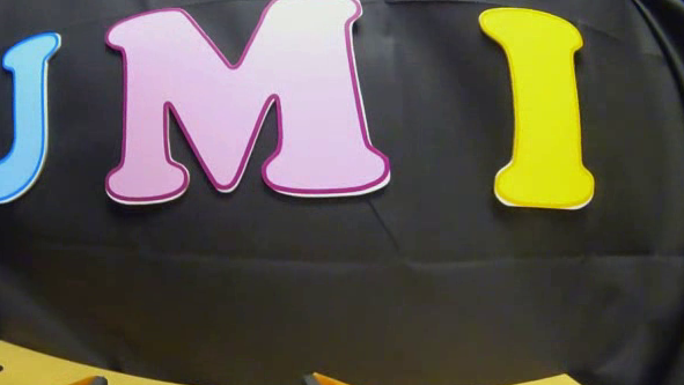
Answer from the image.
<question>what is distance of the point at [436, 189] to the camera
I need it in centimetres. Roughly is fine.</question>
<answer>46 cm</answer>
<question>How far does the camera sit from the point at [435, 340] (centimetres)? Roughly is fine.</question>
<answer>46 cm</answer>
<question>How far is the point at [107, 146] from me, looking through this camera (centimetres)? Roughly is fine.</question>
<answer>43 cm</answer>
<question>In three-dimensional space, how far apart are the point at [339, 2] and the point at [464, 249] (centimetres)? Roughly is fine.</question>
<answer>39 cm</answer>
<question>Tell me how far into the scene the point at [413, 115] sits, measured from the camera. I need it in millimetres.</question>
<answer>458 mm</answer>
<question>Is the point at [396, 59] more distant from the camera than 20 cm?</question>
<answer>yes</answer>
